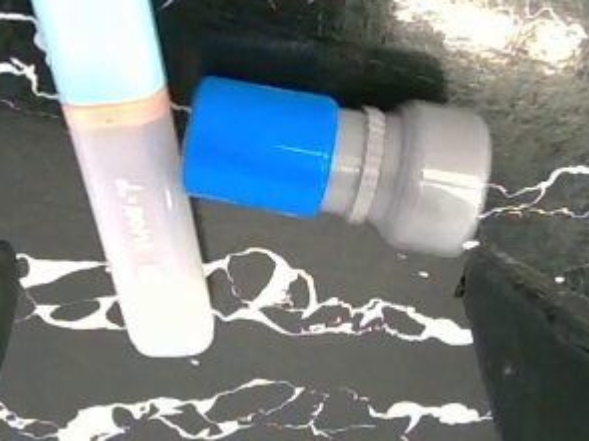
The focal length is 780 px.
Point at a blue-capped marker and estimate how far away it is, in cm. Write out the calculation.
Location: (278, 150)
Endpoints: (188, 135), (485, 189)
Size in the image = √((485 − 188)² + (189 − 135)²) = 302 px
True size ≈ 6.5 cm
Depth = focal length × true size ÷ size in the image = 780 × 6.5 ÷ 302 = 16.8 cm
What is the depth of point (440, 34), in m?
0.181
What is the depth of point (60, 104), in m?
0.171
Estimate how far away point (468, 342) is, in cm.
22.9
